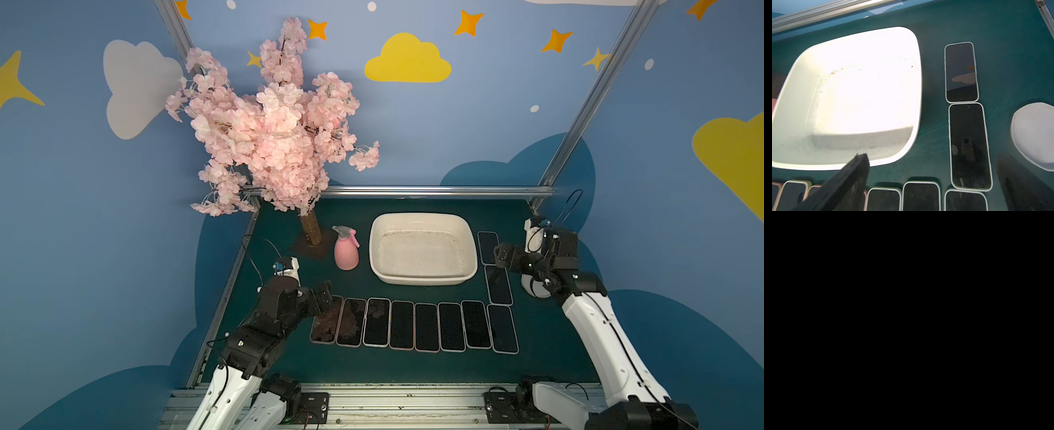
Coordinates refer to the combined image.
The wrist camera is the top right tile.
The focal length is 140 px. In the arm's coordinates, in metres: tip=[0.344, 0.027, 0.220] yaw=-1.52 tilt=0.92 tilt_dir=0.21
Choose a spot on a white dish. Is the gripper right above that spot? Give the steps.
White dish: pixel (1045, 138)
Spot straight below the gripper: (952, 161)
Error right in the picture ≈ 0.175 m
Error up in the picture ≈ 0.038 m
Picture right, in the arm's axes = (cos(yaw), sin(yaw)) = (cos(-1.52), sin(-1.52)) = (0.051, -0.999)
Picture up, in the arm's axes = (-sin(yaw), cos(yaw)) = (0.999, 0.051)
Move = error right × picture right + error up × picture up = 0.175 × (0.051, -0.999) + 0.038 × (0.999, 0.051) = (0.047, -0.173) m
New position = tip + move = (0.344, 0.027) + (0.047, -0.173) = (0.391, -0.146) m
Length of the move = √(0.047² + (-0.173)²) = 0.179 m
Lined up (within 0.02 m)? 0.179 ≥ 0.02, so no
